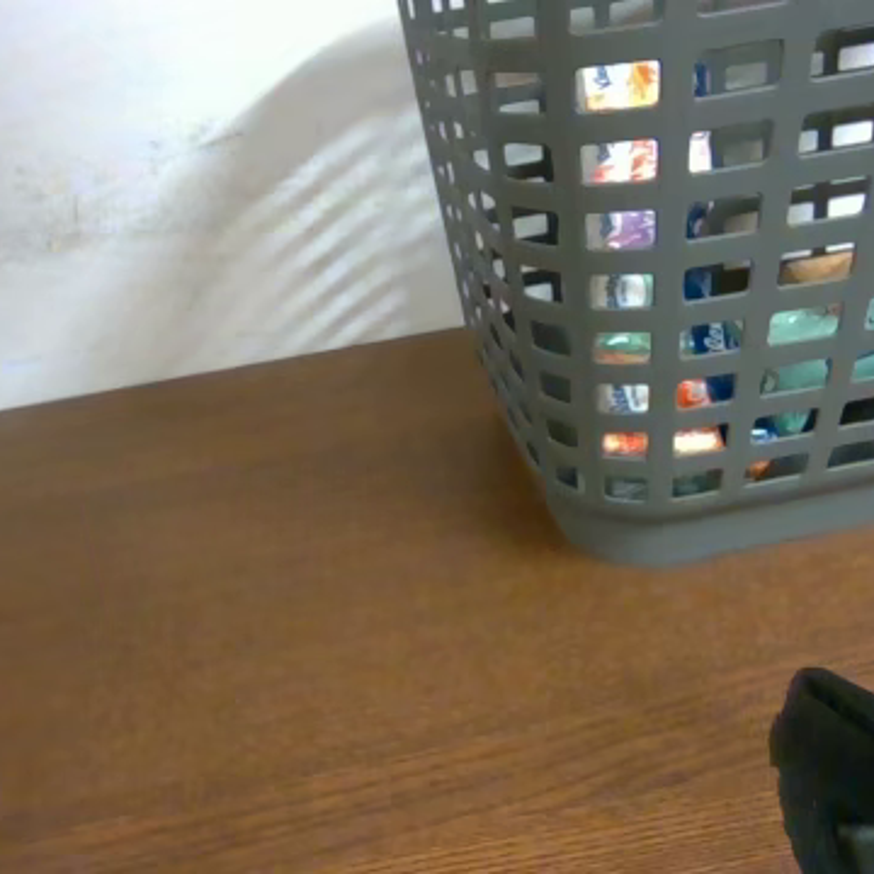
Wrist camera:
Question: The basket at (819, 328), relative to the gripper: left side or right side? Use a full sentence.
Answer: Measured against the claw, the basket at (819, 328) lies right.

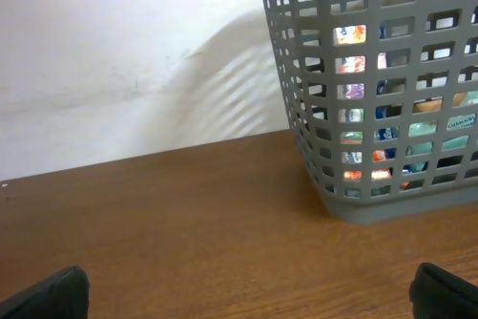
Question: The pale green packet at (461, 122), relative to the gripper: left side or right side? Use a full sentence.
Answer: Measured against the claw, the pale green packet at (461, 122) lies right.

